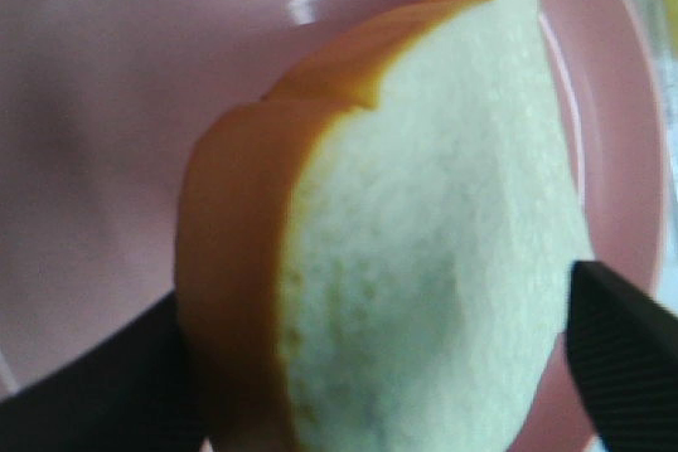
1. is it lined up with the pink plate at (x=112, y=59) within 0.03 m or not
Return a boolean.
false
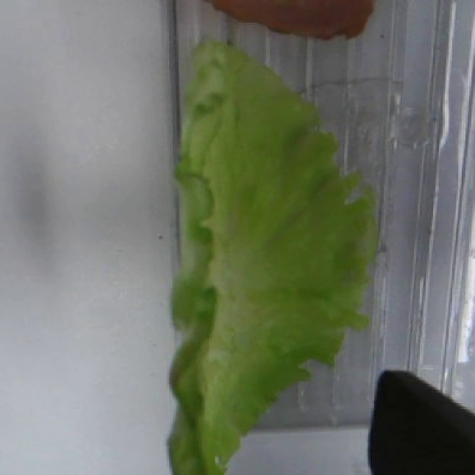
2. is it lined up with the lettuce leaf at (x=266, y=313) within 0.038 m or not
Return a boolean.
true
